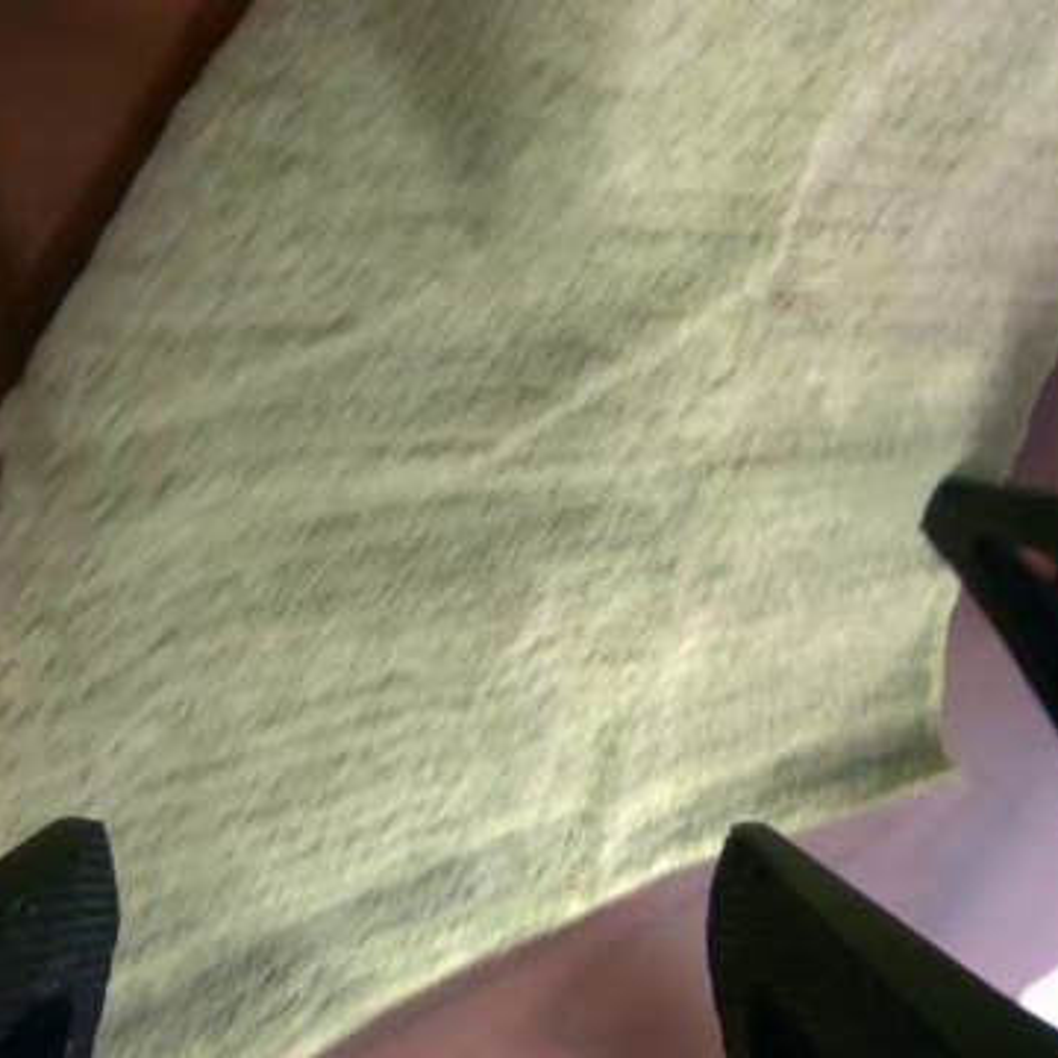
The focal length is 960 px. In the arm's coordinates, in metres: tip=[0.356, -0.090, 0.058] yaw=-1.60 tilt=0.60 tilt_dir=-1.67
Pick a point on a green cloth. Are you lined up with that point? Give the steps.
Green cloth: at (583, 280)
Spot straight below the gripper: (138, 568)
Error right in the picture ≈ 0.083 m
Error up in the picture ≈ 0.034 m
Picture right, in the arm's axes = (cos(yaw), sin(yaw)) = (cos(-1.60), sin(-1.60)) = (-0.029, -1.000)
Picture up, in the arm's axes = (-sin(yaw), cos(yaw)) = (1.000, -0.029)
Move = error right × picture right + error up × picture up = 0.083 × (-0.029, -1.000) + 0.034 × (1.000, -0.029) = (0.032, -0.084) m
New position = tip + move = (0.356, -0.090) + (0.032, -0.084) = (0.388, -0.174) m
Length of the move = √(0.032² + (-0.084)²) = 0.090 m
Lined up (within 0.02 m)? 0.090 ≥ 0.02, so no
